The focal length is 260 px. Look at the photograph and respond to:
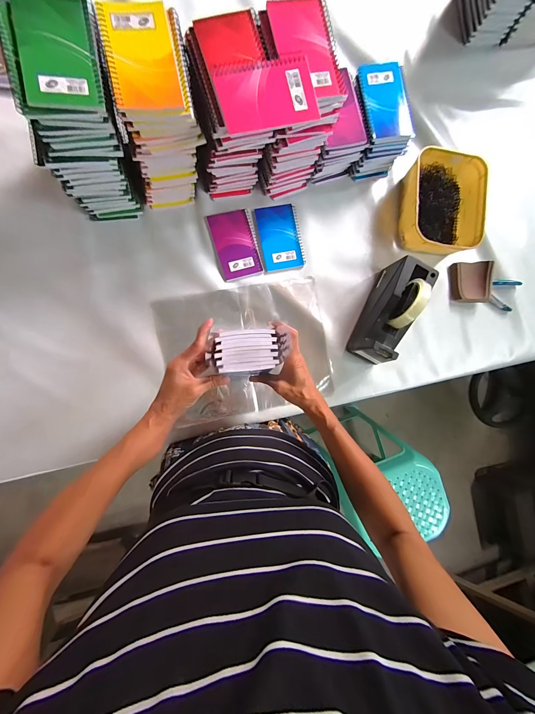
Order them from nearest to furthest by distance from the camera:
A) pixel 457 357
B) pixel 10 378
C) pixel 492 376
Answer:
pixel 10 378 < pixel 457 357 < pixel 492 376

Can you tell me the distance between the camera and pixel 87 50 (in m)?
0.318

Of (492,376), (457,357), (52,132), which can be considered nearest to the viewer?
(52,132)

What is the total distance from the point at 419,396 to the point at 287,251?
1.456 m

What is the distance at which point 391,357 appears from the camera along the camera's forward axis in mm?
495

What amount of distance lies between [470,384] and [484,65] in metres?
1.507

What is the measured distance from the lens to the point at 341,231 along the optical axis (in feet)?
1.871

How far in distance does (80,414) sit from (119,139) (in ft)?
1.486

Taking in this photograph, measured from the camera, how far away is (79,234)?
1.603ft

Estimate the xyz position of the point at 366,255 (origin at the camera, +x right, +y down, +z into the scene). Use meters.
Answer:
(0.219, -0.227, 0.581)

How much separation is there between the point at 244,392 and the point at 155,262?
12.35 inches

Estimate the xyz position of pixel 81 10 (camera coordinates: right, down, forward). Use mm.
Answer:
(-224, -416, 314)

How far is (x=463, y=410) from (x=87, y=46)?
2.046 m

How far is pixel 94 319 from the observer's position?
48.5 centimetres

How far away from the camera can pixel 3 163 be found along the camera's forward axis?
48.9cm

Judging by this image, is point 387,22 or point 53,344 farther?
point 387,22

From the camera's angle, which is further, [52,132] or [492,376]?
[492,376]

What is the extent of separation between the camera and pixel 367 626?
172 mm

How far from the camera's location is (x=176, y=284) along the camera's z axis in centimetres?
52.0

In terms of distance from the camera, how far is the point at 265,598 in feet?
0.594

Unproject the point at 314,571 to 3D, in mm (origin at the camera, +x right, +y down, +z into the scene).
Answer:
(36, 167, 203)

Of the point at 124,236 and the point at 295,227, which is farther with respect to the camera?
the point at 295,227

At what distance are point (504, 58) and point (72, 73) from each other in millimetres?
979
